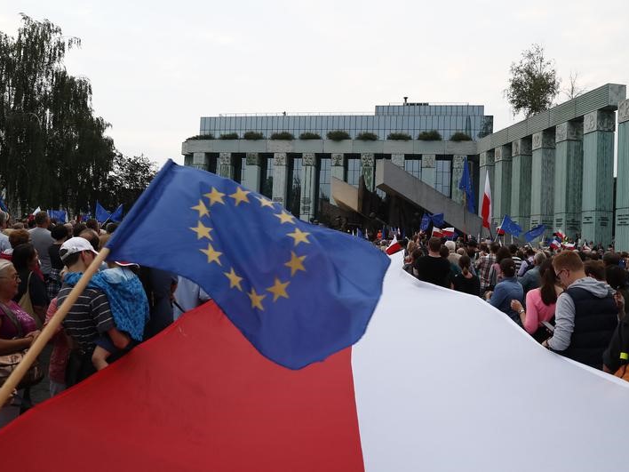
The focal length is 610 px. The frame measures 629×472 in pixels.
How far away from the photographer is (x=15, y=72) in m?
28.4

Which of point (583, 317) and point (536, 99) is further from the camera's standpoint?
point (536, 99)

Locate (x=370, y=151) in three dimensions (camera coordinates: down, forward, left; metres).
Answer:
(-7.51, 54.20, -4.94)

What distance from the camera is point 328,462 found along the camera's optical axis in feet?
8.74

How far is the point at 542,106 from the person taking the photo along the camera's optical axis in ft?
148

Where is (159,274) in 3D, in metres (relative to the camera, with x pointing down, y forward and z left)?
(0.30, 4.79, 1.23)

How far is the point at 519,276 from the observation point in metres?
9.16

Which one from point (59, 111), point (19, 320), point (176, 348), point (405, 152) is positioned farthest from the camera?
point (405, 152)

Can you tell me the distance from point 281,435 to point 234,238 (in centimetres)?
93

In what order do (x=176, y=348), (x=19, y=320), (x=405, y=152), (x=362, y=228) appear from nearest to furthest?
(x=176, y=348), (x=19, y=320), (x=362, y=228), (x=405, y=152)

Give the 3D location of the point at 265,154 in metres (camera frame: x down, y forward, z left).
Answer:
(-7.75, 57.56, 4.68)

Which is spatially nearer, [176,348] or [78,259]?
[176,348]

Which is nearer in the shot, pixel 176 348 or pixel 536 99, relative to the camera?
pixel 176 348

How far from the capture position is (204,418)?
2724mm

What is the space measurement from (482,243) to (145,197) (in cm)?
1196

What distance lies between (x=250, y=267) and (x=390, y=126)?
64.8 metres

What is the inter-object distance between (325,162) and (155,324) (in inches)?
2433

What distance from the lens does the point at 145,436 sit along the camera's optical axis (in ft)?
8.27

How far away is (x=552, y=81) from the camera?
149 feet

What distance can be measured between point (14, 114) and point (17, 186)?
337 cm

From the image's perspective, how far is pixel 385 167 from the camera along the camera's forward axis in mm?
34876

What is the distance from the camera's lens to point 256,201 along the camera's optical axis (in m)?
2.69

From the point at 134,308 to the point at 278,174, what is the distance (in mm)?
51878
